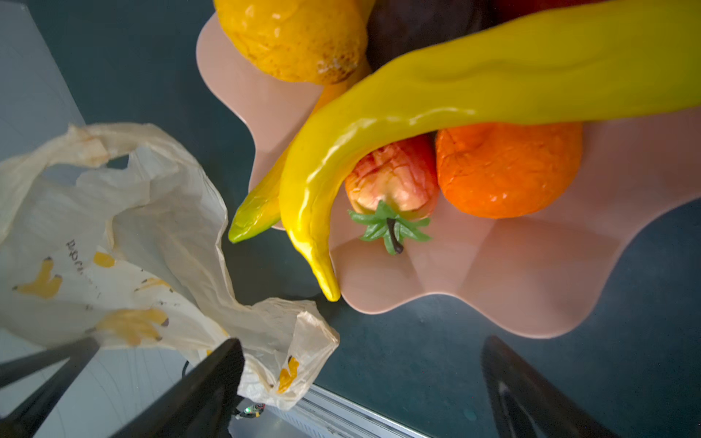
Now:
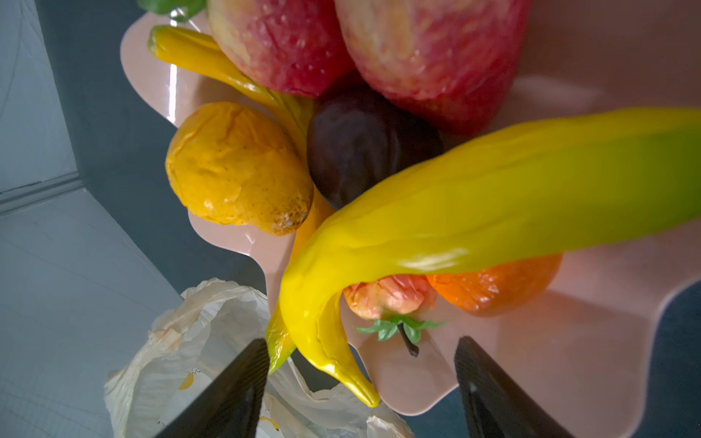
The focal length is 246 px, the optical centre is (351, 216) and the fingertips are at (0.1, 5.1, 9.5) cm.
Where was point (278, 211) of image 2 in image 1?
[332, 45]
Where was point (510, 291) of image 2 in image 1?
[526, 193]
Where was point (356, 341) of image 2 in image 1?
[334, 239]
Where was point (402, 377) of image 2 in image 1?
[373, 277]
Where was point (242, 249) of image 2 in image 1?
[240, 111]
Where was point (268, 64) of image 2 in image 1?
out of view
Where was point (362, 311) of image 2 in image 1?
[363, 198]
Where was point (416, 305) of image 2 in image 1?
[419, 203]
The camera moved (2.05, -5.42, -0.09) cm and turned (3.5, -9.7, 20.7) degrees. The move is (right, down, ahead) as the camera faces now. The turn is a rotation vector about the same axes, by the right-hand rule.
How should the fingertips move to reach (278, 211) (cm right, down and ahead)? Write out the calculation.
In image 1: (332, 45)
Lens distortion: small
Without the rotation = (332, 45) rotated by (-3.5, 9.7, -20.7) degrees = (319, 78)
Disparity in y = 78 − 211 = -133 px
Pixels from centre = 78 − 216 = -138 px
Depth = (focal length × move down − pixels from centre × move ahead) / disparity = (246 × (-5.42) − (-138) × (-0.09)) / (-133) = (-1333.32 − 12.42) / (-133) = -1345.74 / (-133) = 10.1 cm
Right of the camera = (x − centre x) × depth / focal length = (278 − 351) × 10.1 / 246 = -3.0 cm
Down from the camera = (y − centre y) × depth / focal length = (211 − 216) × 10.1 / 246 = -0.2 cm
Offset = (right, down, depth) − fingertips = (-3.0, -0.2, 10.1) − (0.1, 5.1, 9.5) = (-3.1, -5.3, 0.6) cm
Would the fingertips close on that exact spot? no
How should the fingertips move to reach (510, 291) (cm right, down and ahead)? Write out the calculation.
In image 1: (526, 193)
Lens distortion: small
Without the rotation = (526, 193) rotated by (-3.5, 9.7, -20.7) degrees = (574, 129)
Disparity in y = 129 − 291 = -162 px
Pixels from centre = 129 − 216 = -87 px
Depth = (focal length × move down − pixels from centre × move ahead) / disparity = (246 × (-5.42) − (-87) × (-0.09)) / (-162) = (-1333.32 − 7.83) / (-162) = -1341.15 / (-162) = 8.3 cm
Right of the camera = (x − centre x) × depth / focal length = (510 − 351) × 8.3 / 246 = 5.4 cm
Down from the camera = (y − centre y) × depth / focal length = (291 − 216) × 8.3 / 246 = 2.5 cm
Offset = (right, down, depth) − fingertips = (5.4, 2.5, 8.3) − (0.1, 5.1, 9.5) = (5.3, -2.6, -1.2) cm
Would the fingertips close on that exact spot? no
